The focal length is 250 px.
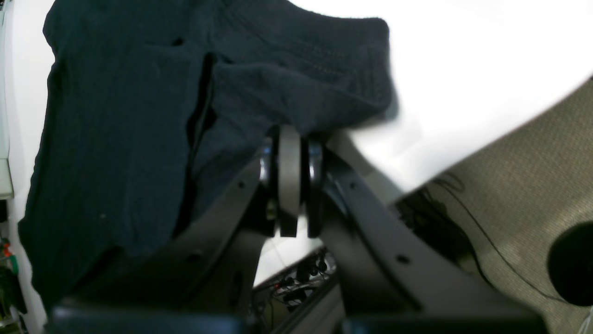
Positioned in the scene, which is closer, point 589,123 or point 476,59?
point 476,59

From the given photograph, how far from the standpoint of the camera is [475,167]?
0.683m

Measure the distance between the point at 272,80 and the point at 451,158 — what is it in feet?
0.304

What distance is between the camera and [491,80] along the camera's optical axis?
9.6 centimetres

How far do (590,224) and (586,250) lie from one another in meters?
0.059

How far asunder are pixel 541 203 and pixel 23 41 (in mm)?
1137

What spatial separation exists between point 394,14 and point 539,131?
2.404 feet

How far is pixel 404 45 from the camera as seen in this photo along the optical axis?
0.369 feet

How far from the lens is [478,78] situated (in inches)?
3.87

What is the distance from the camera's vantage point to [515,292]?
646mm

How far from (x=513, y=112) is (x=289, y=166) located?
0.085 metres

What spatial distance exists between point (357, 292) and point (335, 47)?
0.349 feet

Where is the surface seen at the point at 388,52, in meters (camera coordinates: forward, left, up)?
(0.113, -0.041, 0.051)

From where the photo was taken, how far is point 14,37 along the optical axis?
0.475 meters

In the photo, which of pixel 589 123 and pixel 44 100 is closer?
pixel 44 100

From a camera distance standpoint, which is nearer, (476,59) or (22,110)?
(476,59)

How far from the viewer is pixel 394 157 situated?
4.63 inches

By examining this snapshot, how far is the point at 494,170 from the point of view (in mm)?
660

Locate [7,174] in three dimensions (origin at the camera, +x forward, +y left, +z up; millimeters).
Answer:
(563, 655, -17)

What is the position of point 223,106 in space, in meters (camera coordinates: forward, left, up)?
(0.163, 0.047, 0.039)

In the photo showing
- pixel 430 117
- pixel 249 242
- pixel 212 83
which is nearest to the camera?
pixel 249 242

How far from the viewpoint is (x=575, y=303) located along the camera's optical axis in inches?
22.42

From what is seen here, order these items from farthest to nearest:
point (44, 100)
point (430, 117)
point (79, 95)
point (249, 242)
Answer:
point (44, 100) → point (79, 95) → point (430, 117) → point (249, 242)
